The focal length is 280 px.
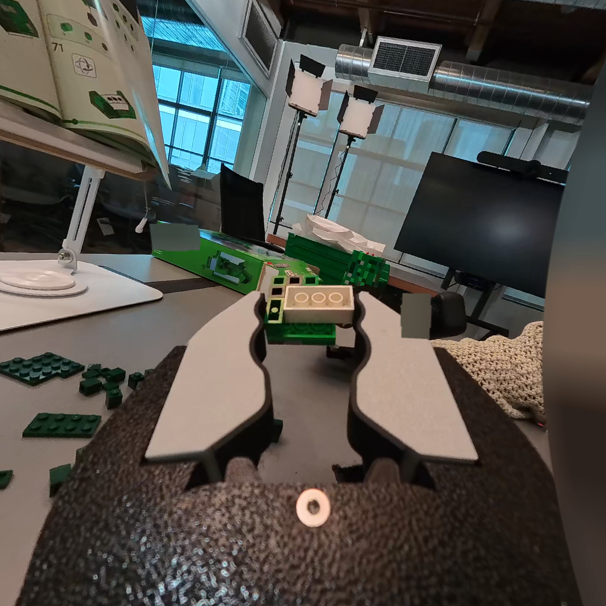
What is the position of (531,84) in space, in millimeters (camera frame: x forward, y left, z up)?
(2887, -2342, 2217)

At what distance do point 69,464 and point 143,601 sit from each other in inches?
5.66

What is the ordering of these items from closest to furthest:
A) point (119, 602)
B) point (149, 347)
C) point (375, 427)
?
point (119, 602), point (375, 427), point (149, 347)

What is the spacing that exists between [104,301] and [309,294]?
30.9 centimetres

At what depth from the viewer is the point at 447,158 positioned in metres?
2.686

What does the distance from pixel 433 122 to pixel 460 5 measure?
1.224 metres

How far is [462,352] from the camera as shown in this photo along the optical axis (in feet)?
1.275

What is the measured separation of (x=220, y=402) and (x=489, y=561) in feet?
0.202

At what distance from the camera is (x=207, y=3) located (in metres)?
2.811

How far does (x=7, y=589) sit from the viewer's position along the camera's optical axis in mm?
99

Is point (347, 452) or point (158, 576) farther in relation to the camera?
point (347, 452)

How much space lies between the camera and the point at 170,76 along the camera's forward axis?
482.6cm

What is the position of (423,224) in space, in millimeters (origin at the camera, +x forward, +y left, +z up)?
(2828, -1227, 782)

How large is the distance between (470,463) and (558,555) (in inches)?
0.68

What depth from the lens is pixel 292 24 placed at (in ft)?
12.614

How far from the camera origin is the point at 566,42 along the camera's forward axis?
110.05 inches

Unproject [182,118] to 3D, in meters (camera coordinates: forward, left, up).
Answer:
(4.916, 2.032, 3.090)

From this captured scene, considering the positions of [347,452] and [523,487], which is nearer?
[523,487]

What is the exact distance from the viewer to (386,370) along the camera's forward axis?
0.270 ft

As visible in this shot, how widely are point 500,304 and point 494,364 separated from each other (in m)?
4.273

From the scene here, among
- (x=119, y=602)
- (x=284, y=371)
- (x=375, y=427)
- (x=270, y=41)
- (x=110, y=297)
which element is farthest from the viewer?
(x=270, y=41)

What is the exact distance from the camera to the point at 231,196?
1.510 m

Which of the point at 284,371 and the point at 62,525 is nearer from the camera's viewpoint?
the point at 62,525
